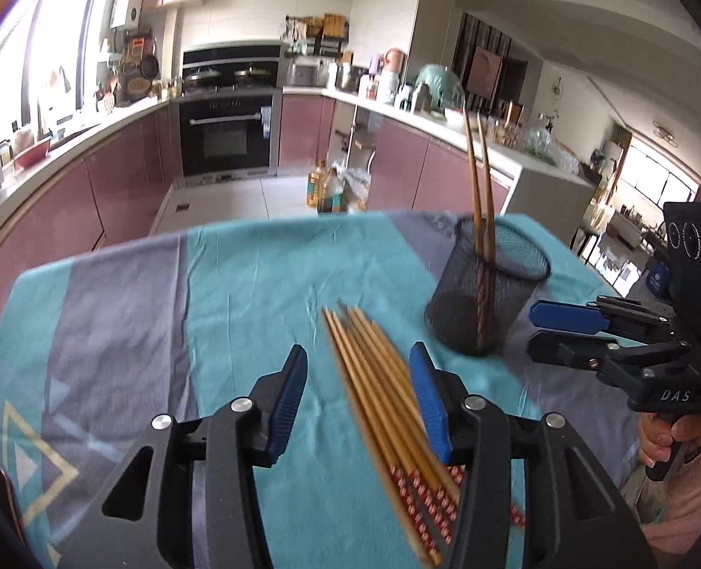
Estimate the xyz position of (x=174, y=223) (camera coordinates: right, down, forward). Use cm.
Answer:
(-114.5, -38.9, 153.5)

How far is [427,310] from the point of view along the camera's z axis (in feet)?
0.81

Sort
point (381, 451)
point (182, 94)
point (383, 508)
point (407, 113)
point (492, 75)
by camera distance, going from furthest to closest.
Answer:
1. point (492, 75)
2. point (182, 94)
3. point (407, 113)
4. point (381, 451)
5. point (383, 508)

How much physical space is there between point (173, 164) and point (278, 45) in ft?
4.38

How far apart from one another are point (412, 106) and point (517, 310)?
126.7 centimetres

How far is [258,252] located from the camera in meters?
0.28

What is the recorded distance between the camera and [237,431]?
6.4 centimetres

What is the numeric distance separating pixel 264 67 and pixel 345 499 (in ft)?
8.63

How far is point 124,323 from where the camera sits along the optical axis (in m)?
0.18

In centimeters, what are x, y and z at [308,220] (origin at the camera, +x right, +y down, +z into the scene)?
(-4.9, -7.5, 32.3)

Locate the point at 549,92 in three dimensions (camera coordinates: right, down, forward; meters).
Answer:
(3.013, -2.912, 2.700)

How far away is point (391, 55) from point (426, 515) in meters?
1.88

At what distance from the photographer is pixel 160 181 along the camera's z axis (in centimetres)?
152.0

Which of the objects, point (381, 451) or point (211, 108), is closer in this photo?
point (381, 451)

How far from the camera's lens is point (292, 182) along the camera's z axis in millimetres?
2151

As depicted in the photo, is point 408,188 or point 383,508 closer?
point 383,508

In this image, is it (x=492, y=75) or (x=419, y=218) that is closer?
(x=419, y=218)

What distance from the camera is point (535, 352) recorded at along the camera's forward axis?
0.12 m

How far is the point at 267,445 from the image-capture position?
6.4 centimetres

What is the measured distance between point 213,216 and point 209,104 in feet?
2.93

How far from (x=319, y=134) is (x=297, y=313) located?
2218 millimetres

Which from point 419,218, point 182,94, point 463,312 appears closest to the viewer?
point 463,312

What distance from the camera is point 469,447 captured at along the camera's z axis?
2.38 inches
